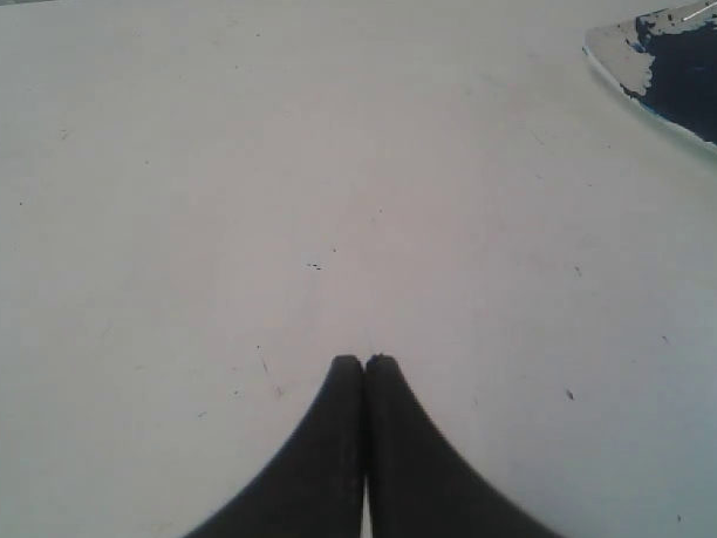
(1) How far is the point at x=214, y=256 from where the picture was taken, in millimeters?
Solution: Around 338 millimeters.
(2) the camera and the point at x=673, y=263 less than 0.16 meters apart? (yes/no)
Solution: No.
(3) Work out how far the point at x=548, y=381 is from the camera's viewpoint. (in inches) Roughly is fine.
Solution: Around 11 inches.
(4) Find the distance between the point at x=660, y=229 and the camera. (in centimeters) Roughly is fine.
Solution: Around 33 centimeters.
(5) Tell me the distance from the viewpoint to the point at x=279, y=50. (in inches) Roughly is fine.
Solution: Around 20 inches.
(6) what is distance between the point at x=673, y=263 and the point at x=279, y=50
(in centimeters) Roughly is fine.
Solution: Around 37 centimeters.
